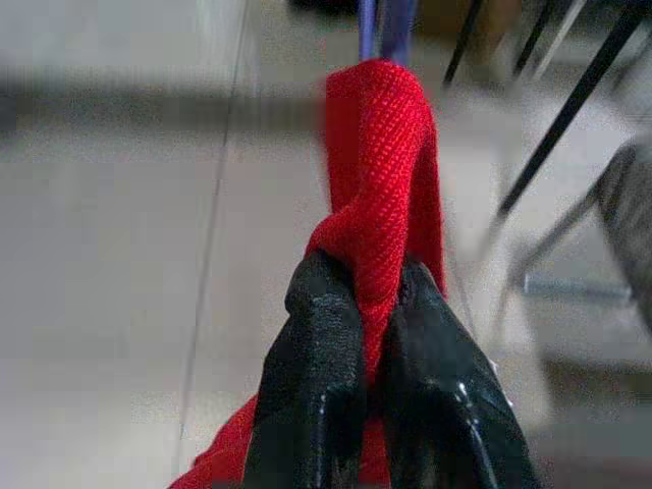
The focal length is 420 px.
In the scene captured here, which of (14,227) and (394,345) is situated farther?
(14,227)

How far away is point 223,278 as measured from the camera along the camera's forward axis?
852 mm

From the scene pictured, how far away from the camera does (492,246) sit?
3.282ft

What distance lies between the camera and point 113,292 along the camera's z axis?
0.810 metres

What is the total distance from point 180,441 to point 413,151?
75.3cm

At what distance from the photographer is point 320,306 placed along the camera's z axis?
64 millimetres

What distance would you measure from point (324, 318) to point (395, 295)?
0.53 inches

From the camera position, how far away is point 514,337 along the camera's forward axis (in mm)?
864

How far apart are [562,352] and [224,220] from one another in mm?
782

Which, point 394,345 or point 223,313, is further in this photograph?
point 223,313

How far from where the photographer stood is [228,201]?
3.145ft

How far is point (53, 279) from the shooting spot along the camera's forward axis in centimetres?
80.8

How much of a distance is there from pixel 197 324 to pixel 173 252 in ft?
0.568

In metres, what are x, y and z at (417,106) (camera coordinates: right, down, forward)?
(0.016, -0.024, 0.070)

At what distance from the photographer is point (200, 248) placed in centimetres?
88.2

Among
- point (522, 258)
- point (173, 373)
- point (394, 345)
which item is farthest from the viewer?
point (522, 258)

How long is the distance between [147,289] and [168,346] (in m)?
0.130

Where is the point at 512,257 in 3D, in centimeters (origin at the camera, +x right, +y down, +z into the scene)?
(45.4, 2.9, 99.3)

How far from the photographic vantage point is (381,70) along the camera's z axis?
6.9 cm

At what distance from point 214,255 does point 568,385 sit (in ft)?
2.539

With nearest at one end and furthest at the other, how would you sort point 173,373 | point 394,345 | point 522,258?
point 394,345, point 173,373, point 522,258

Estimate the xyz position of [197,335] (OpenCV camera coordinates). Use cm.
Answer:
(-24.9, 17.3, 78.6)
